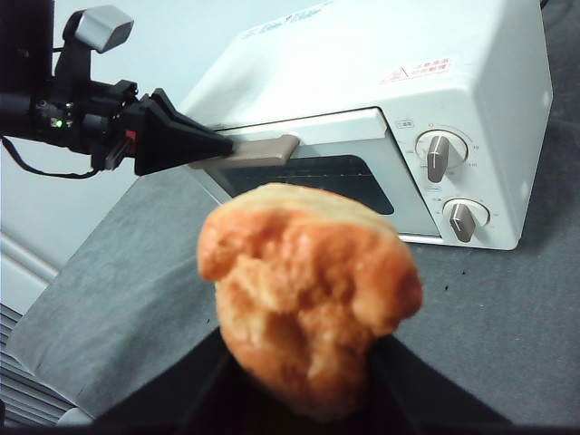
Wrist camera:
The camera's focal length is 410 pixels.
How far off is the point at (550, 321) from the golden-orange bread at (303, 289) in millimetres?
335 mm
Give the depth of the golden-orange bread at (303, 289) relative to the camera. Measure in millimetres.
79 mm
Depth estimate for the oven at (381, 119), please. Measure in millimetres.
302 mm
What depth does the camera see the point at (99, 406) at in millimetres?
534 mm
